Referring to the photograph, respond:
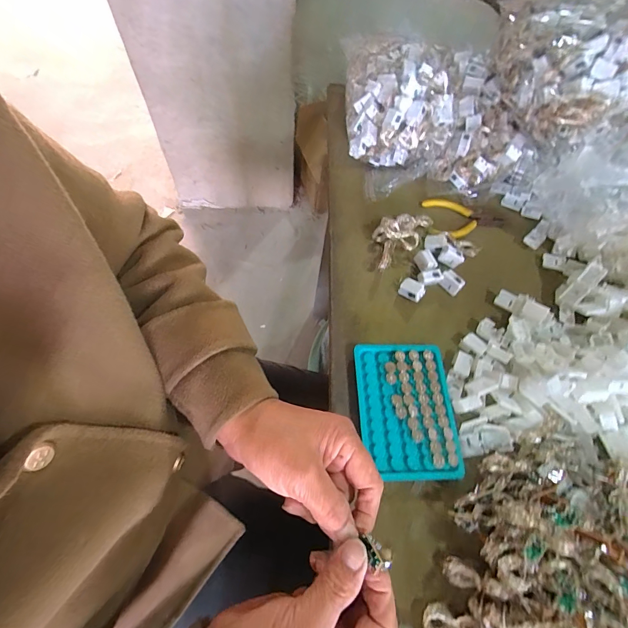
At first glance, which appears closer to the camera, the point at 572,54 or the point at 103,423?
the point at 103,423

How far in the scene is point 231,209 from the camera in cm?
133.2

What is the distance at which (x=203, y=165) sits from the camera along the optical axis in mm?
1154

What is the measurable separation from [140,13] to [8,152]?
914 millimetres

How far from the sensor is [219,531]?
14.27 inches

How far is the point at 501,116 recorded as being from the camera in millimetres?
442

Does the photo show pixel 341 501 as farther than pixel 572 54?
No

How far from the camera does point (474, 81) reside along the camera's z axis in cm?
46.2

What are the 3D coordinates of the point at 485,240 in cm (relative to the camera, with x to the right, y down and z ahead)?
(23.1, -9.9, 45.1)

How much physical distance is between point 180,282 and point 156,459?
0.445ft

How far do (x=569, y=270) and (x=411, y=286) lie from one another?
22.1cm

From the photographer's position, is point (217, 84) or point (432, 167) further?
point (217, 84)

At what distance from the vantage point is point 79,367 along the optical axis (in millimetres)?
205

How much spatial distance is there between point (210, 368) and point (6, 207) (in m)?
0.14

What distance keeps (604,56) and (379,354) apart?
402mm

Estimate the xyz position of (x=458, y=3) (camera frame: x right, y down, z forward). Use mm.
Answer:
(656, -1412, 1521)

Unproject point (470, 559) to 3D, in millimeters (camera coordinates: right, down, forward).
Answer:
(133, 208, 284)

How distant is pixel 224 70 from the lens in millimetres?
879

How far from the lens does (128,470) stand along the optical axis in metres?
0.21

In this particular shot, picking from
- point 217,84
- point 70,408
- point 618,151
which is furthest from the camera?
point 217,84

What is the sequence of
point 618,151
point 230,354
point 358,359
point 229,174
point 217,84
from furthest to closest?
point 229,174, point 217,84, point 618,151, point 358,359, point 230,354

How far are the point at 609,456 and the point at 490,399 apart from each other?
0.361ft

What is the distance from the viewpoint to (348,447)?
0.23 meters
